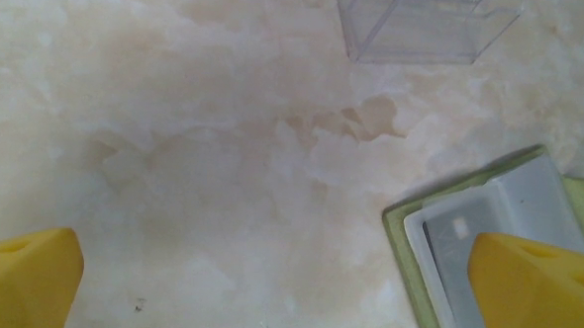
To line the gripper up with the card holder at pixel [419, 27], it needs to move 98 mm to the right.
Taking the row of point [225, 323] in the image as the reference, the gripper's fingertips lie above it.
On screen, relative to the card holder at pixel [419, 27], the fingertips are lower.
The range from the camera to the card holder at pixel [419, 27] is 264 mm.
